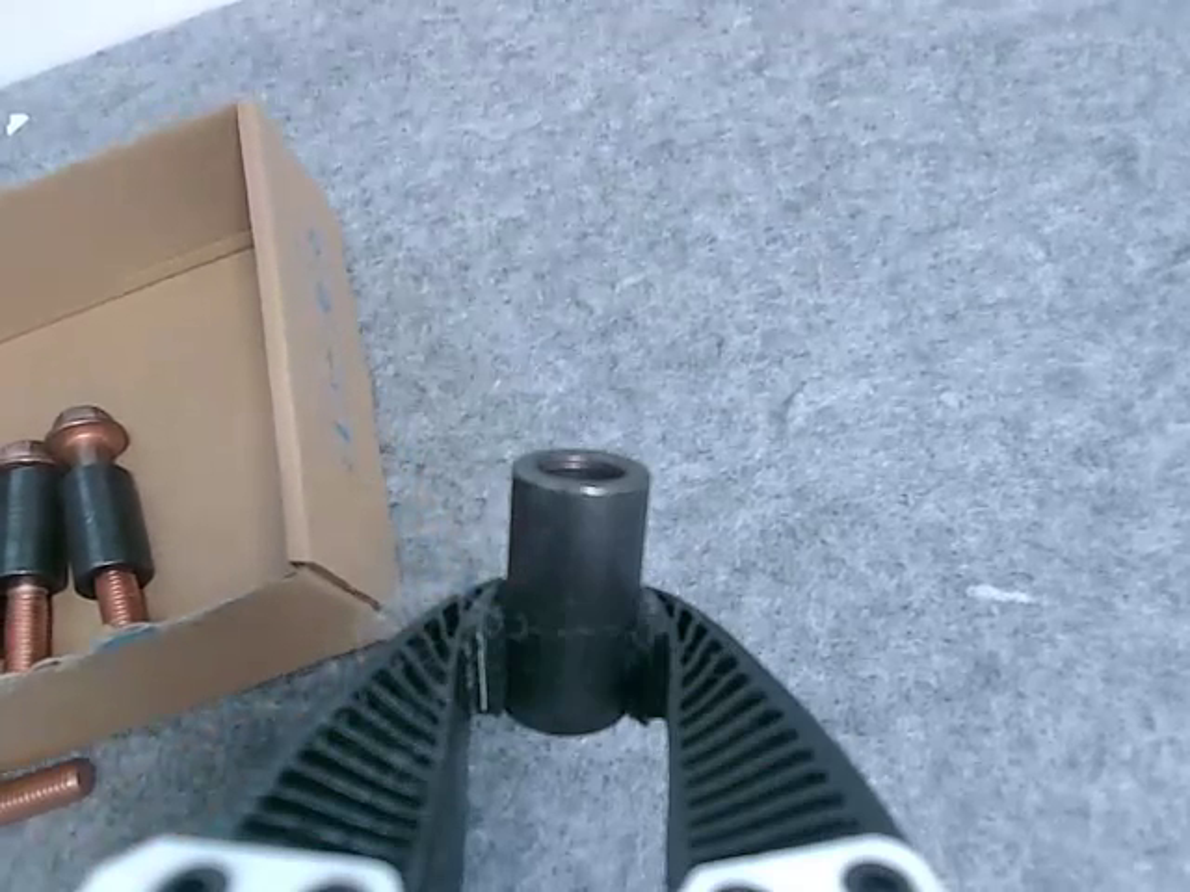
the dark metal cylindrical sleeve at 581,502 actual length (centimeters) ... 4.0
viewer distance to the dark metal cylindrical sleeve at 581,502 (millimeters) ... 112
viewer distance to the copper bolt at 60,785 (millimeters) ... 203
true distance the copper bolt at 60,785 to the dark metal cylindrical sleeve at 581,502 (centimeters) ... 17.6
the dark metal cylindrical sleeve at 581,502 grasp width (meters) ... 0.020
